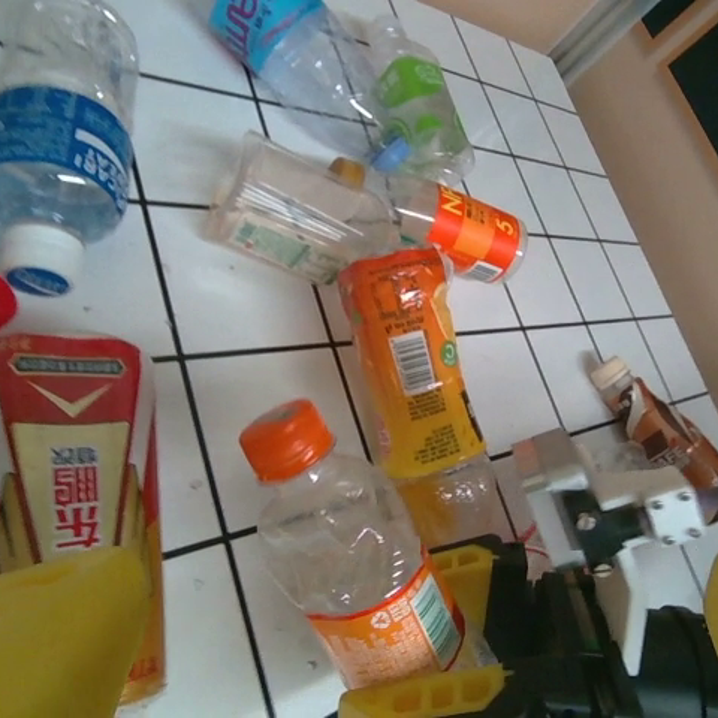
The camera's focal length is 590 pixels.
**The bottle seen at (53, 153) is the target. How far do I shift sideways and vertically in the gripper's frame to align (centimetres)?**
Left 16.3 cm, then up 4.0 cm

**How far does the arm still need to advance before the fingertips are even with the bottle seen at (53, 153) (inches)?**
7.9 in

